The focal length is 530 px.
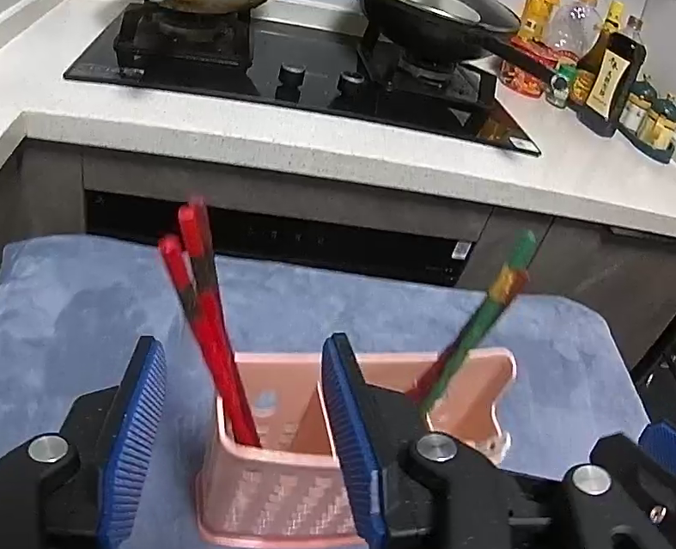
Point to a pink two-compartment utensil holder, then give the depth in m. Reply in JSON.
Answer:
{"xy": [283, 497], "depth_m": 0.277}

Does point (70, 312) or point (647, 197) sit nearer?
point (70, 312)

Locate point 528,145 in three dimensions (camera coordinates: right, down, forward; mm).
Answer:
(323, -202, 822)

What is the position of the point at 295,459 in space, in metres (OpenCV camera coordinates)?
(-0.017, 0.089, 0.242)

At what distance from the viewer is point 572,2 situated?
1062 millimetres

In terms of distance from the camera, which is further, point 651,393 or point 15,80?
point 651,393

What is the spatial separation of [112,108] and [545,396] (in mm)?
610

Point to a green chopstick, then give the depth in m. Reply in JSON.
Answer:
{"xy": [477, 323], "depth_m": 0.288}

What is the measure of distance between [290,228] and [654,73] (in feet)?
3.52

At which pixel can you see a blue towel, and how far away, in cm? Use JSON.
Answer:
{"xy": [86, 330], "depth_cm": 42.1}

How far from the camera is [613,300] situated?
0.97 m

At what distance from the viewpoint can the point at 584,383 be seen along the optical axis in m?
0.54

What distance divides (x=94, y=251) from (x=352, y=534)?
362mm

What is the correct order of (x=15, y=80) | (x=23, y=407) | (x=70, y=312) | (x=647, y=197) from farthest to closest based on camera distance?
(x=647, y=197)
(x=15, y=80)
(x=70, y=312)
(x=23, y=407)

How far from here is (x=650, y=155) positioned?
1040 millimetres

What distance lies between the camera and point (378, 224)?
29.84 inches

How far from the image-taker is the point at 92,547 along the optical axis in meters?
0.07

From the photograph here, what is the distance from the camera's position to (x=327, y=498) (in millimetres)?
284

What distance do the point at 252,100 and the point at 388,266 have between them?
0.32 metres

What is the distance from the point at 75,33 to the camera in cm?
76.9
